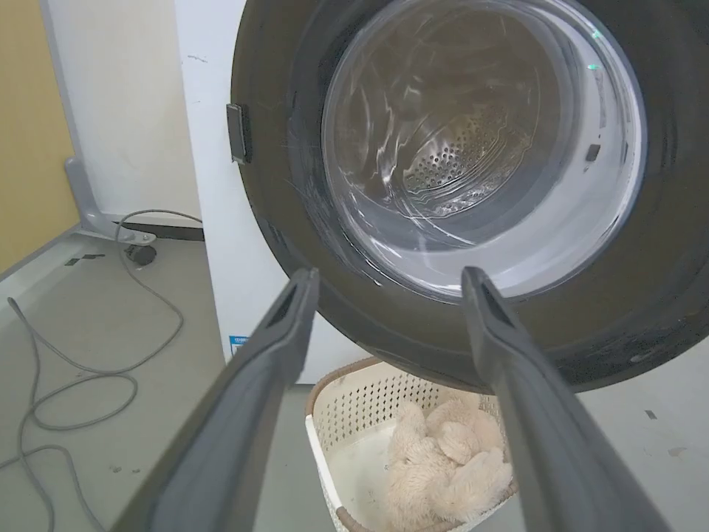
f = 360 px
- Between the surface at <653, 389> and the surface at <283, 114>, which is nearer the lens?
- the surface at <283, 114>
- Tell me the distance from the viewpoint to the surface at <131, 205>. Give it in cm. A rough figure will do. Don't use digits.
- one hundred seven centimetres
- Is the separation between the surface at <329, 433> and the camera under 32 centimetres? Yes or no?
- no
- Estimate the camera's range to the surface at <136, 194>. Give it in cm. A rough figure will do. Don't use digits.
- one hundred six centimetres
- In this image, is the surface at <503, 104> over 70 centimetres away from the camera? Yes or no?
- no
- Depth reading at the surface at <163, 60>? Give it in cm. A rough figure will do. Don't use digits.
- eighty-seven centimetres
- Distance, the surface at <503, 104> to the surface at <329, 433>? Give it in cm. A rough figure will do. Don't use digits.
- fifty-three centimetres
